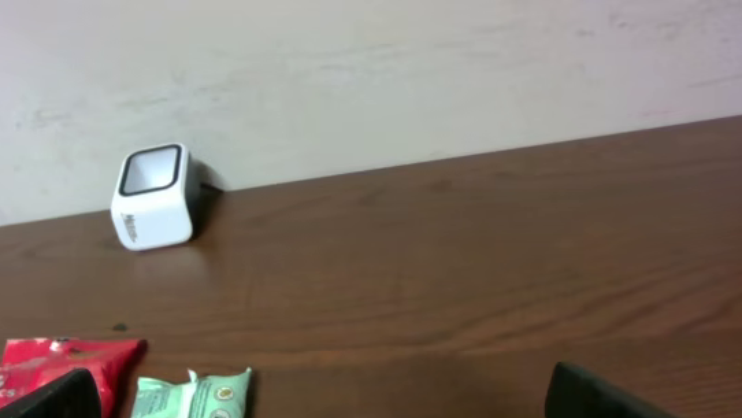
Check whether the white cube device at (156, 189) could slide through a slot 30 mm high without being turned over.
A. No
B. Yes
A
